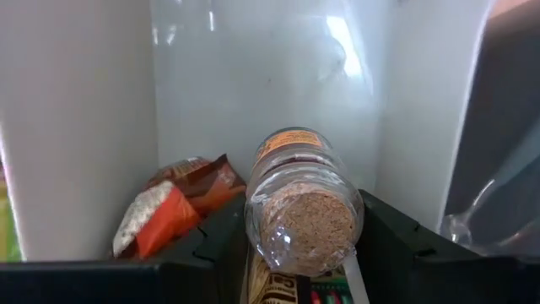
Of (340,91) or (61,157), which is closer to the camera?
(61,157)

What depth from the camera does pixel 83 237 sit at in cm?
10.0

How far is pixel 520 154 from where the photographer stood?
0.15 metres

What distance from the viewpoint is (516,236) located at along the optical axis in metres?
0.15

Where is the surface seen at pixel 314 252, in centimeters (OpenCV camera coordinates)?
(1.2, 2.8, 7.8)

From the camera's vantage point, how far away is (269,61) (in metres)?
0.14

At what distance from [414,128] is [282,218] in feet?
0.26

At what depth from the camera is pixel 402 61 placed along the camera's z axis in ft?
0.42

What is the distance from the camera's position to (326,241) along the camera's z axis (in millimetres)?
78

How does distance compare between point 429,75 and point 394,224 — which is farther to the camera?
point 429,75

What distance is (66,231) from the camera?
93 mm

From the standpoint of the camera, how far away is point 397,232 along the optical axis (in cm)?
7.0

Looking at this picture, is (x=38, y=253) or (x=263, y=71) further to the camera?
(x=263, y=71)

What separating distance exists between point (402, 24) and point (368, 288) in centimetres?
11.5

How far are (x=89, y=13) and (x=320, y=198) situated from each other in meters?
0.11

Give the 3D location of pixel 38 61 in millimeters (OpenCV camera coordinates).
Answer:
(-71, -28, 82)

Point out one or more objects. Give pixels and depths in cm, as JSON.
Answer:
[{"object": "white tray wall", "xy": [76, 127], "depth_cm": 9.7}, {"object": "jar", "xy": [302, 203], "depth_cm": 7.5}]

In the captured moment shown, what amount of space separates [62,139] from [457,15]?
141mm
